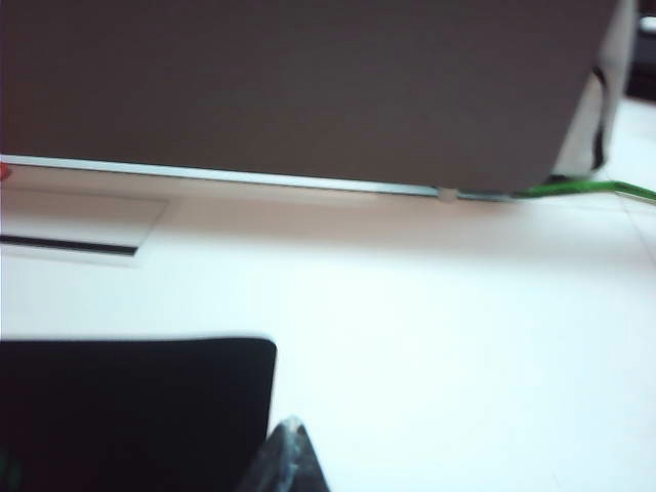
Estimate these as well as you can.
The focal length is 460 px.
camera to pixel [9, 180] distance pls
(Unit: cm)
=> 57.3 centimetres.
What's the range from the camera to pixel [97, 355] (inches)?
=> 15.2 inches.
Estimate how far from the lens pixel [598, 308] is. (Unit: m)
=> 0.429 metres.
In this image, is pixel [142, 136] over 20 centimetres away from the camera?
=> Yes.
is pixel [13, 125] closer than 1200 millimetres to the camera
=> Yes.
